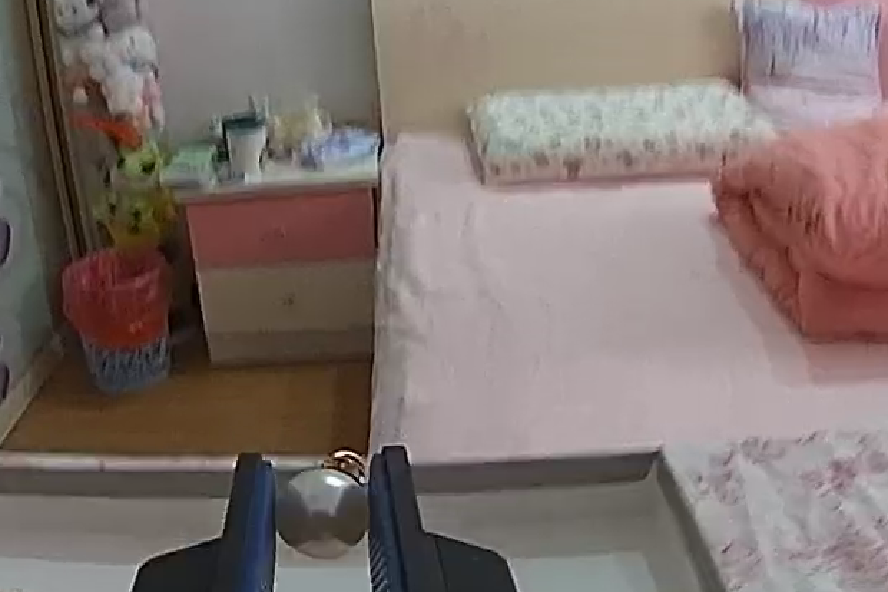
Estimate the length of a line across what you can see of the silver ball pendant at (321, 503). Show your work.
True size ≈ 1.3 cm
Edge pixels: (321, 462), (321, 555)
Size in the image = 555 - 462 = 93 px
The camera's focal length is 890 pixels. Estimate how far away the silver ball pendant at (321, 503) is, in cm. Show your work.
Distance from the camera = focal length × true size / size in the image = 890 × 1.3 / 93 = 12.4 cm
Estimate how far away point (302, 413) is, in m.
1.892
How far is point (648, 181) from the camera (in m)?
1.704
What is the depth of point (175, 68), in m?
2.262
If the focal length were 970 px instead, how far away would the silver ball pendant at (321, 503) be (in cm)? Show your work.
Distance from the camera = focal length × true size / size in the image = 970 × 1.3 / 93 = 13.6 cm
